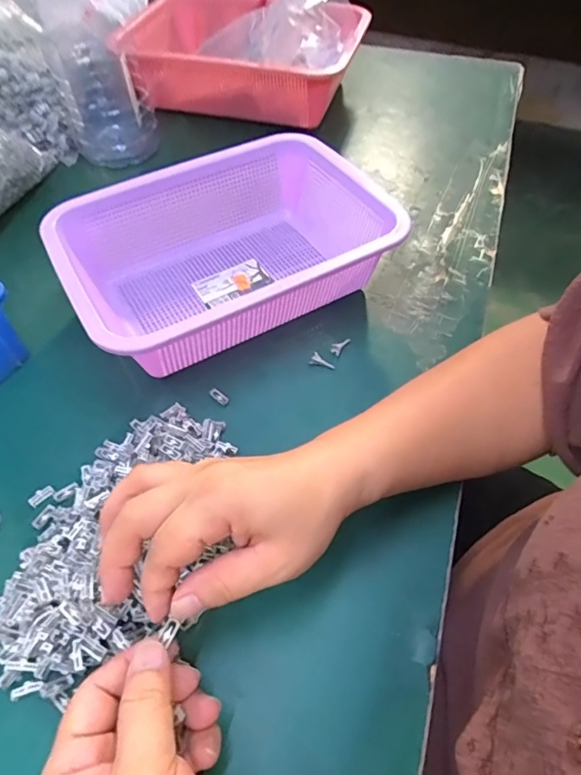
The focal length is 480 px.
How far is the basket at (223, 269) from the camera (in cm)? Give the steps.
Edge pixels: (74, 311), (369, 178)
True size ≈ 28.5 cm
Size in pixels = sqrt((369 - 74)^2 + (311 - 178)^2) = 324 px
Distance = focal length * true size / size in pixels = 480 * 28.5 / 324 = 42.2 cm
